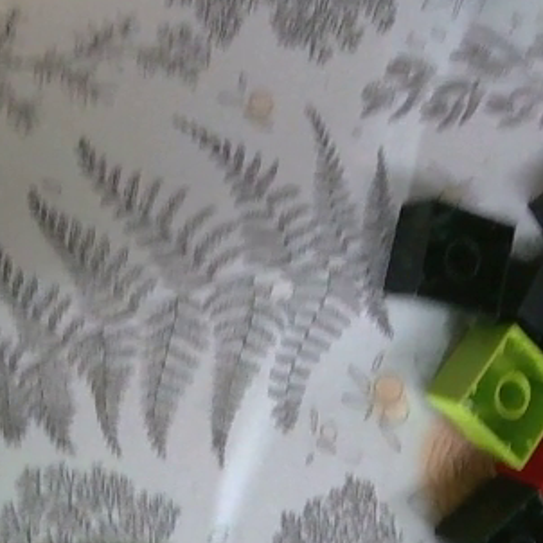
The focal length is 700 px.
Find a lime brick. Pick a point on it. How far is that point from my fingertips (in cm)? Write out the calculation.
Where the fingertips would meet: pixel (282, 489), depth ≈ 9.4 cm
Lime brick: pixel (497, 385), depth ≈ 21.5 cm
Forward = object depth − fingertip depth = 21.5 − 9.4 = 12.1 cm
Right of the fingertips ≈ 6.9 cm
Down from the fingertips ≈ 1.3 cm
Total distance = √(forward² + right² + down²) = √(12.1² + 6.9² + 1.3²) = 14.0 cm
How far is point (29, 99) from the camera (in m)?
0.195
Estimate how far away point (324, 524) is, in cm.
21.7
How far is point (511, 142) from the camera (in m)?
0.250
